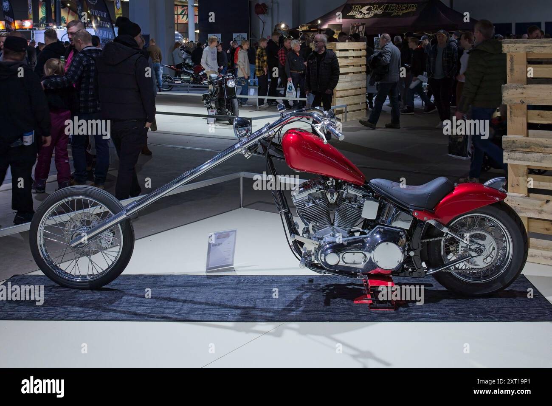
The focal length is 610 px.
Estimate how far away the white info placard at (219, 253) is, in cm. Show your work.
Opposite edges: (222, 230), (219, 269)
Physical span ≈ 27.9 cm
Span in the image = √((222 − 219)² + (269 − 230)²) = 39 px
Distance from the camera = focal length × physical span / span in the image = 610 × 27.9 / 39 = 436.4 cm
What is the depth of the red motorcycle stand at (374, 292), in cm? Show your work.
Opposite edges: (353, 301), (395, 301)
Physical span ≈ 25.9 cm
Span in the image = 395 − 353 = 42 px
Distance from the camera = focal length × physical span / span in the image = 610 × 25.9 / 42 = 376.2 cm
